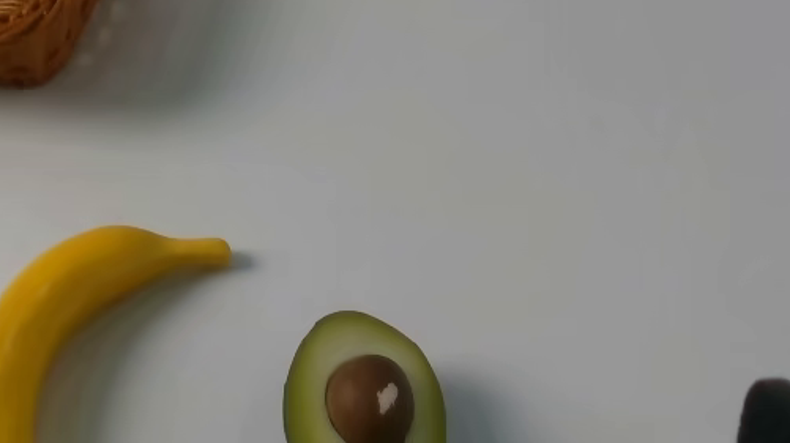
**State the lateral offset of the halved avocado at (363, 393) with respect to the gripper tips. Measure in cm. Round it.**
About 1 cm right, I think.

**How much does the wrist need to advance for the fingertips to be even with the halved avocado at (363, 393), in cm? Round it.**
20 cm ahead.

